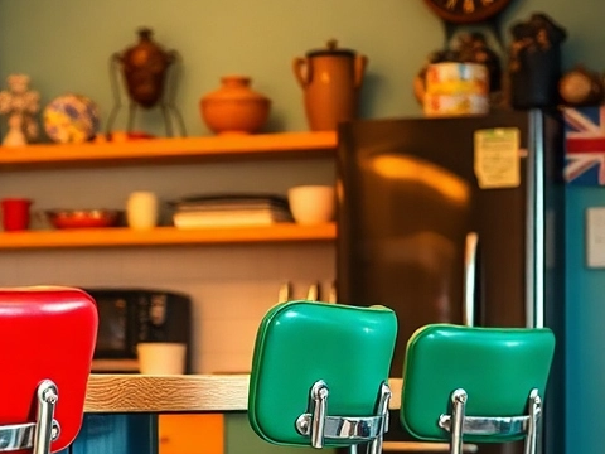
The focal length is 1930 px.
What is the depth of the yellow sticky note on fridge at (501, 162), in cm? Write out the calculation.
Edge pixels: (498, 127), (498, 189)
Real size ≈ 18.3 cm
Apparent size = 189 − 127 = 62 px
Depth = focal length × real size / apparent size = 1930 × 18.3 / 62 = 569.7 cm
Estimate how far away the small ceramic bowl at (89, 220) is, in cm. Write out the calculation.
Edge pixels: (48, 219), (122, 218)
Real size ≈ 25.0 cm
Apparent size = √((122 − 48)² + (219 − 218)²) = 74 px
Depth = focal length × real size / apparent size = 1930 × 25.0 / 74 = 652.0 cm
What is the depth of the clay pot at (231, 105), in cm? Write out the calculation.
Edge pixels: (199, 105), (271, 105)
Real size ≈ 23.4 cm
Apparent size = 271 − 199 = 72 px
Depth = focal length × real size / apparent size = 1930 × 23.4 / 72 = 627.2 cm
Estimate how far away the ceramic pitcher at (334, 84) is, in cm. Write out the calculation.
Edge pixels: (333, 38), (333, 131)
Real size ≈ 29.6 cm
Apparent size = 131 − 38 = 93 px
Depth = focal length × real size / apparent size = 1930 × 29.6 / 93 = 614.3 cm
